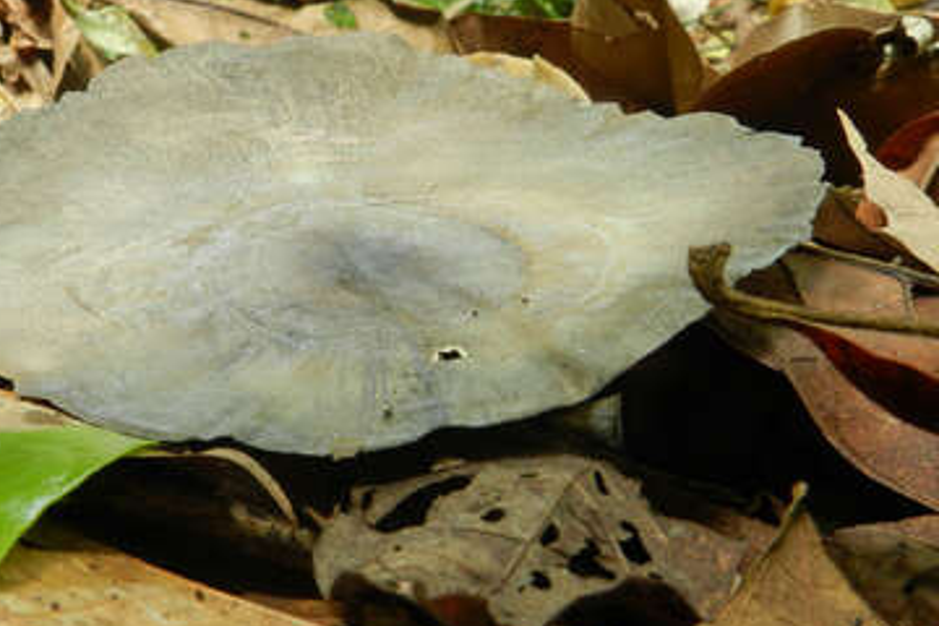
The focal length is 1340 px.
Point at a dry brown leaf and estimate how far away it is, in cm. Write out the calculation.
Position in the image: (517, 541)
Edges: (324, 536), (736, 546)
Span in the image = sqrt((736 - 324)^2 + (546 - 536)^2) = 412 px
Physical span: about 4.4 cm
Depth = focal length * physical span / span in the image = 1340 * 4.4 / 412 = 14.3 cm
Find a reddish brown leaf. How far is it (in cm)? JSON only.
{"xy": [635, 27], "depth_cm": 24.7}
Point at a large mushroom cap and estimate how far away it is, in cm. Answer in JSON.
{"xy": [329, 246], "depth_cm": 18.4}
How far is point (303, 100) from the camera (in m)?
0.230
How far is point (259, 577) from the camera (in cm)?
15.8
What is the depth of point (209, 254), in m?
0.185
